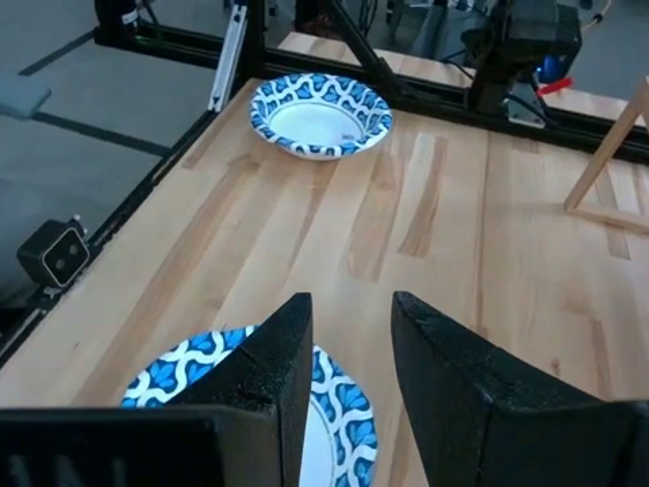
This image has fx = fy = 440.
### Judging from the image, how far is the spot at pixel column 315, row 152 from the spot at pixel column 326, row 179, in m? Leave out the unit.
0.039

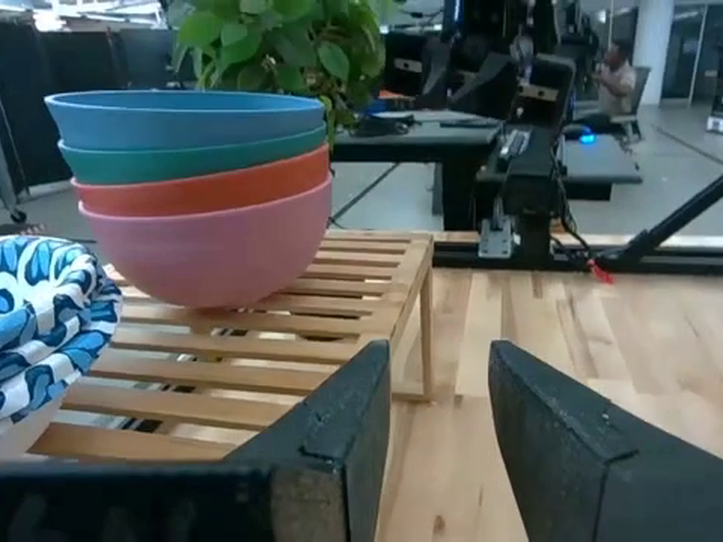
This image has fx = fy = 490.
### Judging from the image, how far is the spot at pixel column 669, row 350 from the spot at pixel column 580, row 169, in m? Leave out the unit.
0.683

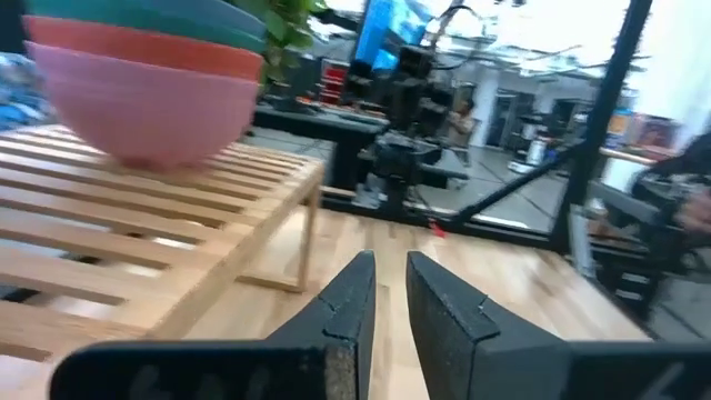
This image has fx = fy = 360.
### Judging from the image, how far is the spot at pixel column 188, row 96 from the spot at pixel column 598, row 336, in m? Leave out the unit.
0.548

